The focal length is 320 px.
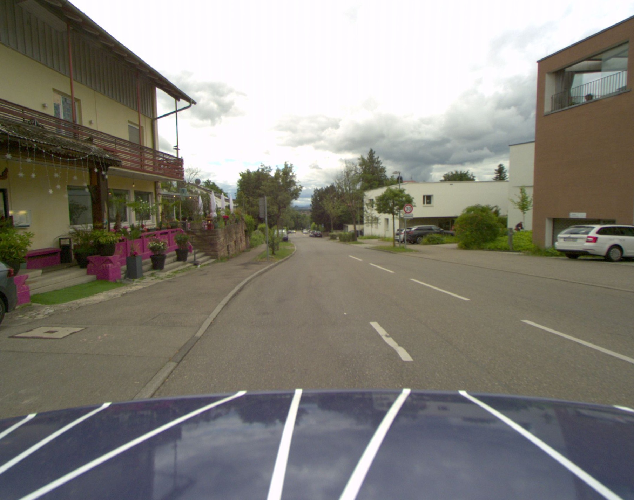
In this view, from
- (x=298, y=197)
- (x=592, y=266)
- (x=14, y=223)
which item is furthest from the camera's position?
(x=298, y=197)

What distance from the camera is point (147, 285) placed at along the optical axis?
981cm

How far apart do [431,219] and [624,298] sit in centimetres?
3591

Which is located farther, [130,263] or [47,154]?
[130,263]

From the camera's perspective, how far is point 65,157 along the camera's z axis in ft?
25.0

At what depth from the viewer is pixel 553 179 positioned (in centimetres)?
1948

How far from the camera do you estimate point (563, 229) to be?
20284 mm

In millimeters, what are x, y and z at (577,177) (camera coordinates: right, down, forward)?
(14198, -4052, 18223)

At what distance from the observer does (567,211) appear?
1890 cm

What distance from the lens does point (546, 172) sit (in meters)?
19.8

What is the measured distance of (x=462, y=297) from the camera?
8.77 metres

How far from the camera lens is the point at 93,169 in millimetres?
8854

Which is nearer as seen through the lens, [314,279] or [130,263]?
[130,263]

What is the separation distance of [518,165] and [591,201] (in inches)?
605

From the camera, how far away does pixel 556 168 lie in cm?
1927

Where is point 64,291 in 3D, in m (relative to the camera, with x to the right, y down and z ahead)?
(-6.56, 1.06, 7.95)

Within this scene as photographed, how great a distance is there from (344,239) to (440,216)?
13575 millimetres

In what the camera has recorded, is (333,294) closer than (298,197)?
Yes

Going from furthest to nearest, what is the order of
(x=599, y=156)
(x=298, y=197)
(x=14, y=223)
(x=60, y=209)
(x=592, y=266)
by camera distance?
(x=298, y=197) > (x=599, y=156) > (x=592, y=266) > (x=60, y=209) > (x=14, y=223)

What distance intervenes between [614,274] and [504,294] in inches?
231

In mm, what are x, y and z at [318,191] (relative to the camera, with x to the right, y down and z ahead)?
(27, -14033, 74553)

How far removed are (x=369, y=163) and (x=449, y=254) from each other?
195 feet

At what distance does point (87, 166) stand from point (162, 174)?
5.80m
